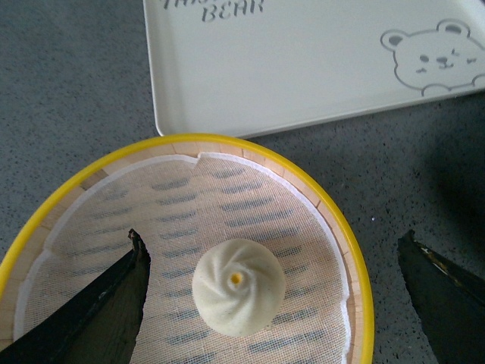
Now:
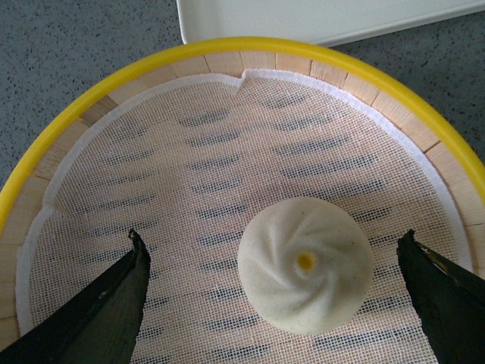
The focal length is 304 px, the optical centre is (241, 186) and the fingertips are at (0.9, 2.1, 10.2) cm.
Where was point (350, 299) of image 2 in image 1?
[267, 305]
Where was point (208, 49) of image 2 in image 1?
[175, 140]
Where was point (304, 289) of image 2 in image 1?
[235, 297]
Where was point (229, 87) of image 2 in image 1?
[189, 163]
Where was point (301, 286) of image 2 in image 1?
[233, 295]
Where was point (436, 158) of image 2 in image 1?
[322, 210]
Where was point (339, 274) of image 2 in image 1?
[258, 287]
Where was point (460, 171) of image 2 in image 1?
[332, 218]
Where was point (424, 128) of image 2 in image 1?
[311, 192]
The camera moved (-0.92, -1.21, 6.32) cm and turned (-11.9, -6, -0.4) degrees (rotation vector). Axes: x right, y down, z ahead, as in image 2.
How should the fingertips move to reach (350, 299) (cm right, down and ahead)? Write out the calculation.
In image 1: (267, 305)
Lens distortion: small
Without the rotation = (267, 305) rotated by (11.9, 6, 0.4) degrees = (297, 238)
Disparity in y = 238 − 299 = -61 px
Pixels from centre = 238 − 186 = 52 px
Depth = (focal length × move down − pixels from centre × move ahead) ÷ disparity = (304 × (-1.21) − 52 × 6.32) ÷ (-61) = (-367.84 − 328.64) ÷ (-61) = -696.48 ÷ (-61) = 11.4 cm
Right of the camera = (x − centre x) × depth ÷ focal length = (350 − 241) × 11.4 ÷ 304 = 4.1 cm
Down from the camera = (y − centre y) × depth ÷ focal length = (299 − 186) × 11.4 ÷ 304 = 4.2 cm
From the fingertips = (right, down, depth) − fingertips = (4.1, 4.2, 11.4) − (0.9, 2.1, 10.2) = (3.2, 2.1, 1.2) cm
Between the fingers? no
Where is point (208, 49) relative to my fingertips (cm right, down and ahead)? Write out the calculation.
In image 1: (175, 140)
Lens distortion: small
Without the rotation = (175, 140) rotated by (11.9, 6, 0.4) degrees = (206, 73)
Disparity in y = 73 − 49 = 24 px
Pixels from centre = 73 − 186 = -113 px
Depth = (focal length × move down − pixels from centre × move ahead) ÷ disparity = (304 × (-1.21) − (-113) × 6.32) ÷ 24 = (-367.84 − (-714.16)) ÷ 24 = 346.32 ÷ 24 = 14.4 cm
Right of the camera = (x − centre x) × depth ÷ focal length = (208 − 241) × 14.4 ÷ 304 = -1.6 cm
Down from the camera = (y − centre y) × depth ÷ focal length = (49 − 186) × 14.4 ÷ 304 = -6.5 cm
From the fingertips = (right, down, depth) − fingertips = (-1.6, -6.5, 14.4) − (0.9, 2.1, 10.2) = (-2.5, -8.6, 4.2) cm
Between the fingers? no
